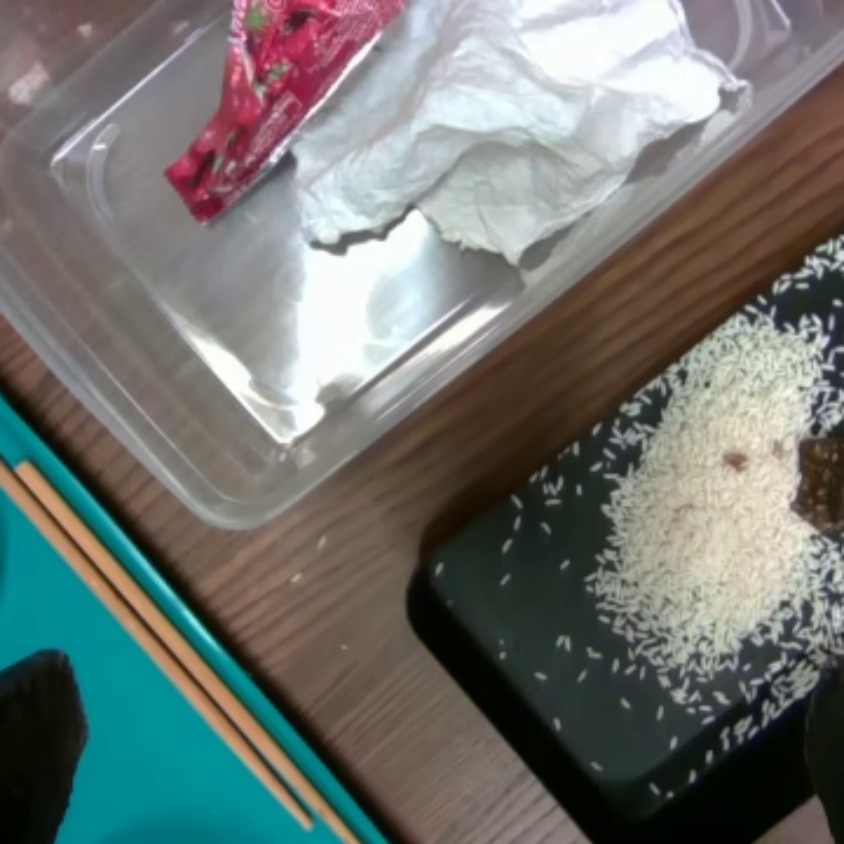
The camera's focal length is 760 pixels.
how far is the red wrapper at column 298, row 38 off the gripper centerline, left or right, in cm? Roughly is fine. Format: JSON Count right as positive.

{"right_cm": -6}

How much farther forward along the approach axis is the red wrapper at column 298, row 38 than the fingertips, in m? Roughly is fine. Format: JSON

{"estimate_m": 0.25}

